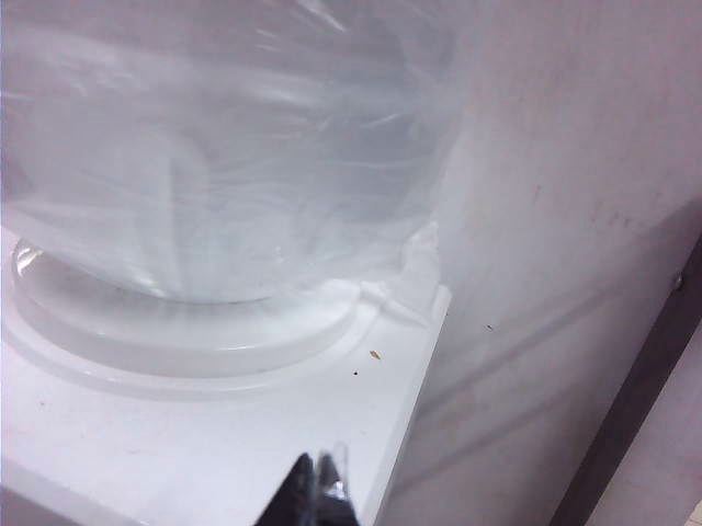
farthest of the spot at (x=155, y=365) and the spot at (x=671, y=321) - The spot at (x=671, y=321)
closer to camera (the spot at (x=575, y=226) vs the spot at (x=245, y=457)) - The spot at (x=245, y=457)
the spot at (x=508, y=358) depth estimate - 42.6 cm
